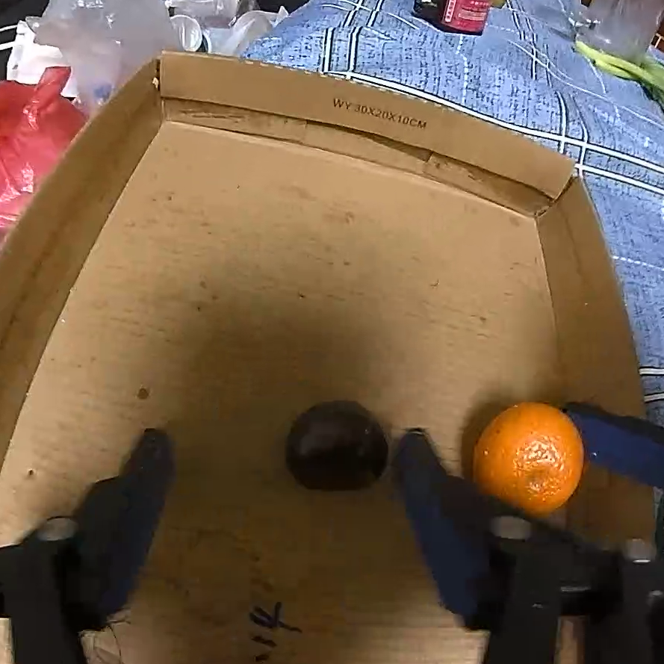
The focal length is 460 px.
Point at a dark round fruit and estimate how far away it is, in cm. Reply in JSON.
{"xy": [337, 448], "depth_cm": 12.1}
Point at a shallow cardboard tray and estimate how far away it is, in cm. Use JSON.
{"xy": [250, 243], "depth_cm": 17.2}
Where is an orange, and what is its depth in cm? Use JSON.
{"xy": [529, 458], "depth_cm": 11.2}
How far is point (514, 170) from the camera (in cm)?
18.7
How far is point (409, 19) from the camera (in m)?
0.298
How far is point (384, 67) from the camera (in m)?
0.243
